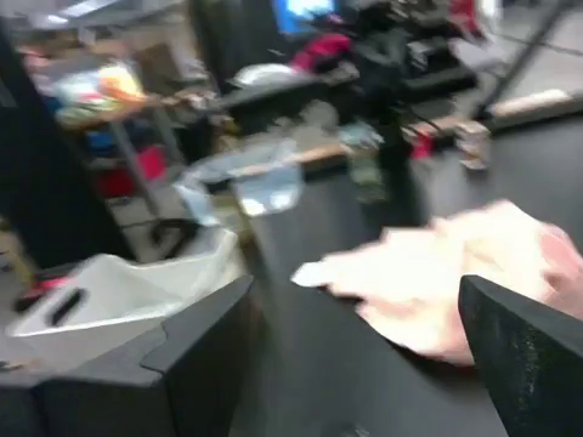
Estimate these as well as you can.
**Question:** At what distance from the camera does pixel 64,147 appear? Answer in a sentence.
**Answer:** From the lens, pixel 64,147 is about 8.2 feet away.

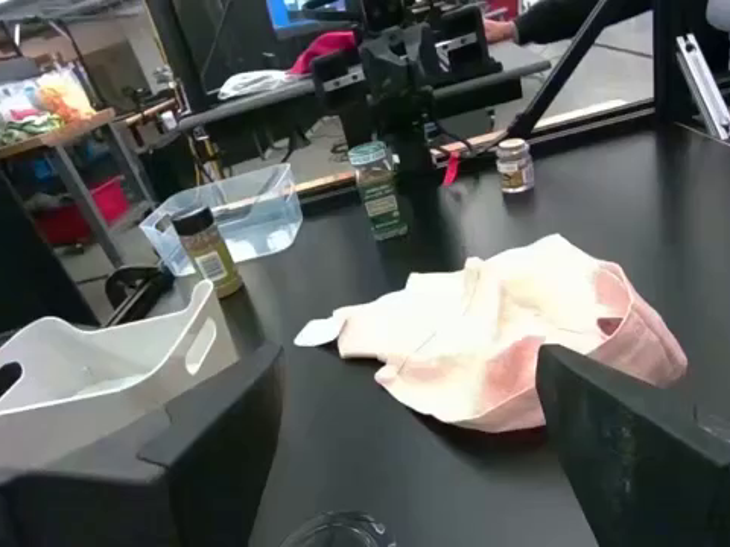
**Question:** At what distance from the camera does pixel 123,164 appear? Answer in a sentence.
**Answer:** From the lens, pixel 123,164 is about 10.6 feet away.

